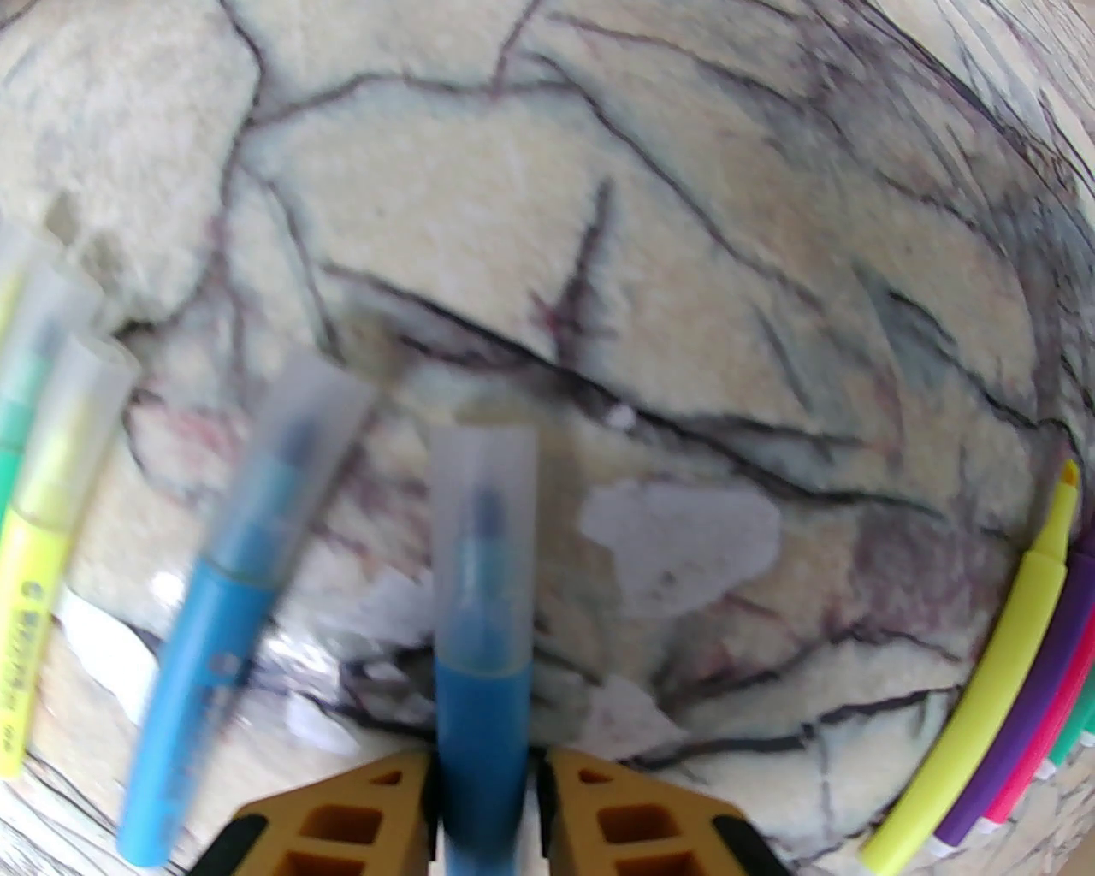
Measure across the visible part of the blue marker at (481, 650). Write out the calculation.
True span ≈ 1.4 cm
Endpoints: (435, 650), (532, 650)
Span in pixels = 532 - 435 = 97 px
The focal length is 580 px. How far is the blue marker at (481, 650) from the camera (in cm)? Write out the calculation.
Depth = focal length × true span / span in pixels = 580 × 1.4 / 97 = 8.4 cm
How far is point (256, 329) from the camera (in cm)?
8.8
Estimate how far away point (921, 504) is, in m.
0.090
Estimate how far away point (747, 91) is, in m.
0.084
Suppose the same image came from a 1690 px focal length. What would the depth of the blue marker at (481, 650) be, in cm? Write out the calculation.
Depth = focal length × true span / span in pixels = 1690 × 1.4 / 97 = 24.4 cm
